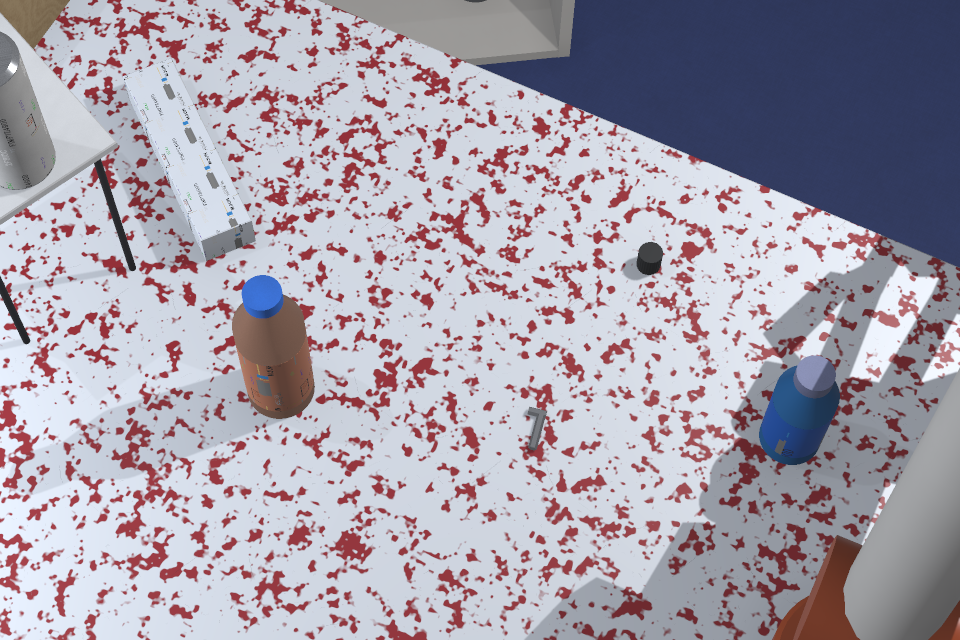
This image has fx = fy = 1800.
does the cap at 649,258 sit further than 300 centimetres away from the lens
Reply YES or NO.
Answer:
NO.
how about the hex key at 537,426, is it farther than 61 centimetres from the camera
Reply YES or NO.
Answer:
YES.
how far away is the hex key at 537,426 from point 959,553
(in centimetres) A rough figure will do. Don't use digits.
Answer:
Forty-six centimetres.
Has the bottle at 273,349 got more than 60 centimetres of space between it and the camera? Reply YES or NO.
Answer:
YES.
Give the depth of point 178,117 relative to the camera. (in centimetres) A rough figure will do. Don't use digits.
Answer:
One hundred fifty-six centimetres.
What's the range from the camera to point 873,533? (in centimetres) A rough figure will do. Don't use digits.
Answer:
One hundred fifteen centimetres.
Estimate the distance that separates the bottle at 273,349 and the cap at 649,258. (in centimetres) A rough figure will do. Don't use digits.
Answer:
Thirty-five centimetres.
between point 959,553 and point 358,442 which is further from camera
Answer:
Point 358,442.
